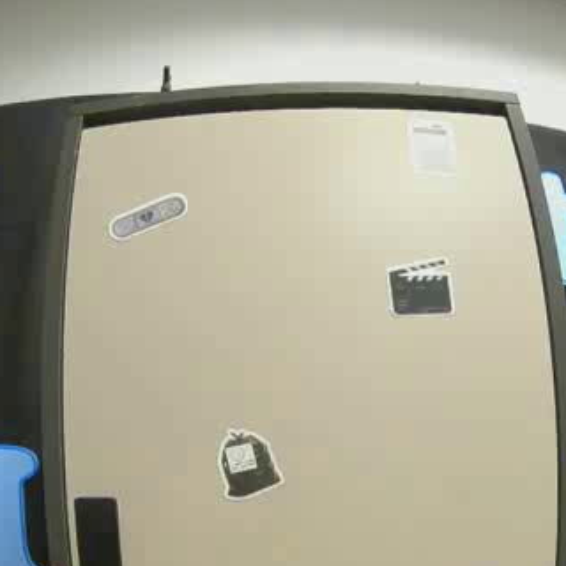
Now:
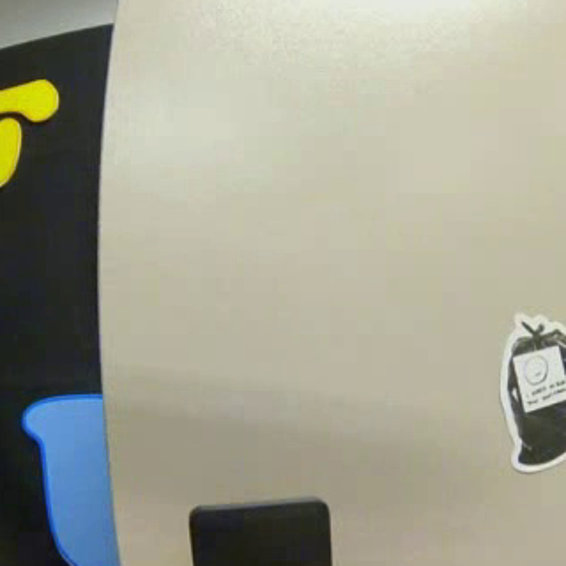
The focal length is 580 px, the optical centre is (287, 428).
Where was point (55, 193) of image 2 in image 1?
out of view
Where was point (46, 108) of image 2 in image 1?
out of view
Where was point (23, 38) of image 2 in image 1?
out of view
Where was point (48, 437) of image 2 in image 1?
out of view
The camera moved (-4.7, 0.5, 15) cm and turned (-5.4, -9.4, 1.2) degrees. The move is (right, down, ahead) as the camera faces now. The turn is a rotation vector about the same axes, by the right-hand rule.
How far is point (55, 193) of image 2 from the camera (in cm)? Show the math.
In image 1: out of view, so can't triangulate
Estimated depth ≈ 68.2 cm
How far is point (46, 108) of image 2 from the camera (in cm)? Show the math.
In image 1: out of view, so can't triangulate
Estimated depth ≈ 67.0 cm
